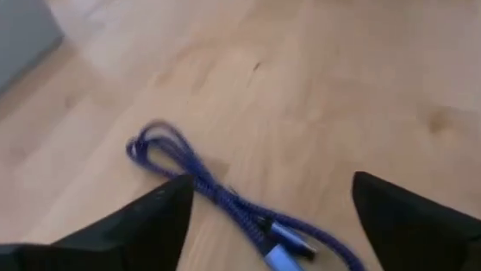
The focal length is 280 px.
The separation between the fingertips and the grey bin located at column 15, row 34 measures 0.271 meters.
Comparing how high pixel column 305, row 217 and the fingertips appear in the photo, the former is lower.
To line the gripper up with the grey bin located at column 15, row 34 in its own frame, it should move 0.211 meters left and 0.060 meters up.
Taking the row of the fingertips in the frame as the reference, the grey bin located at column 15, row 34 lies above it.
